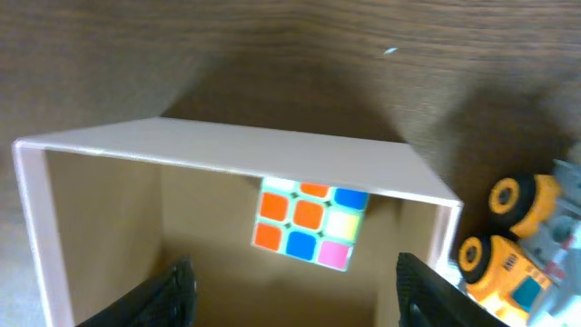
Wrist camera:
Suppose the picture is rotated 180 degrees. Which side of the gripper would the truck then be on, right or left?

left

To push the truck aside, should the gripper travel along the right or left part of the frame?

right

